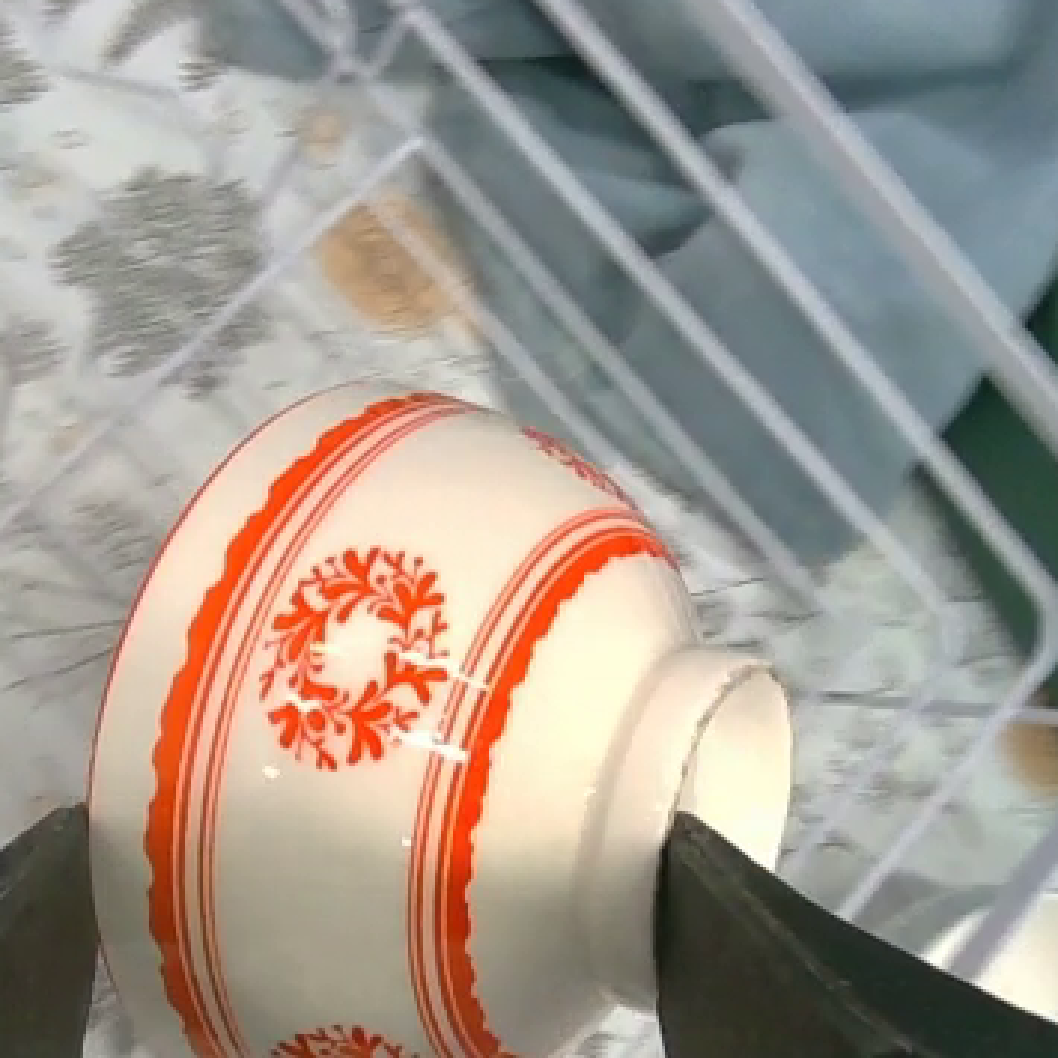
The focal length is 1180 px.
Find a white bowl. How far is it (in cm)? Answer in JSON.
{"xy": [415, 704], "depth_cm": 13.1}
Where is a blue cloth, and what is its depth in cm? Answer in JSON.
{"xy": [973, 67], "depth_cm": 29.5}
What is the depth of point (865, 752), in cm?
36.2
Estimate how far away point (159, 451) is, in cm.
31.2
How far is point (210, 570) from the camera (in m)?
0.138
